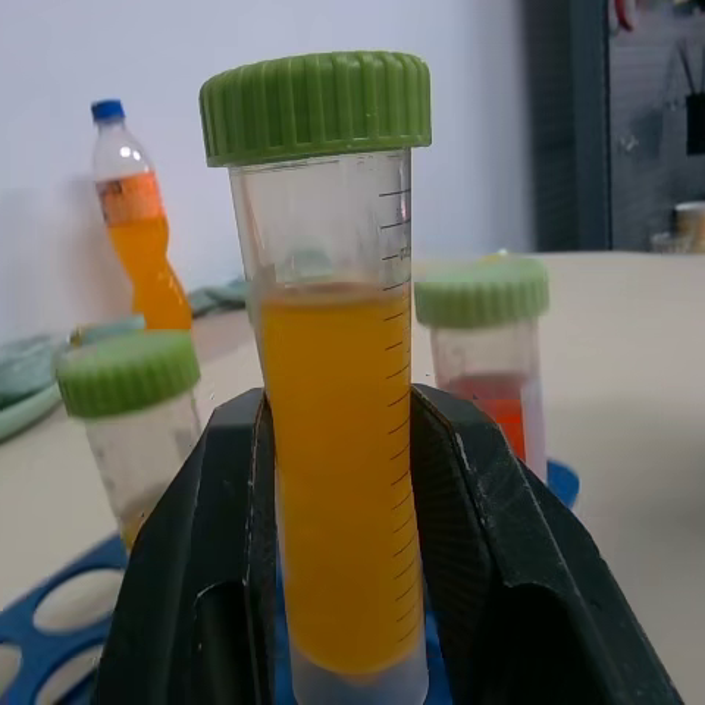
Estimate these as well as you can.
Looking through the camera, the green cap seen at (341, 102) is about 3 in away.
